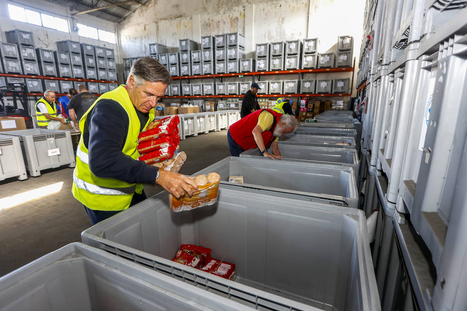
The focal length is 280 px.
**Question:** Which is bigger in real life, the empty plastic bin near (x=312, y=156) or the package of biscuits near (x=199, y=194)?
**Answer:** the empty plastic bin

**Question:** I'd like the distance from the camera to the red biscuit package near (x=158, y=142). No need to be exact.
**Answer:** 1.5 m

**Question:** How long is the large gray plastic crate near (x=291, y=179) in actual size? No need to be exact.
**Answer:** 1.1 m

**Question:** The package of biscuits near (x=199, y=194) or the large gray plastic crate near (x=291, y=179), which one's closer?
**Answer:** the package of biscuits

